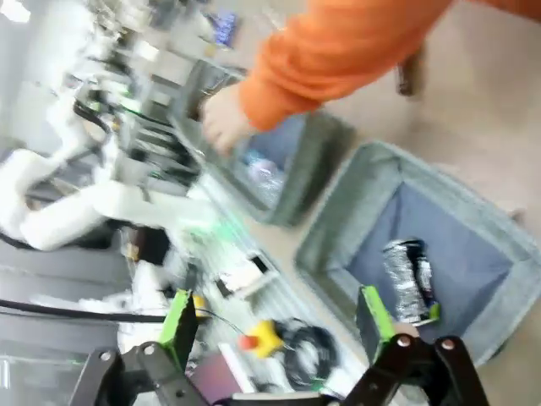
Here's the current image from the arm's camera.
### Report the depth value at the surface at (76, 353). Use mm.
2593 millimeters

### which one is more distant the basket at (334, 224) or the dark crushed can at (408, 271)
The basket

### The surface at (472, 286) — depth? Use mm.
309 millimeters

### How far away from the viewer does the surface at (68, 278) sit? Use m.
3.268 meters

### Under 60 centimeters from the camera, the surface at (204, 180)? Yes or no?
No

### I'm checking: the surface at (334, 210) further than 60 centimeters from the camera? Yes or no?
No

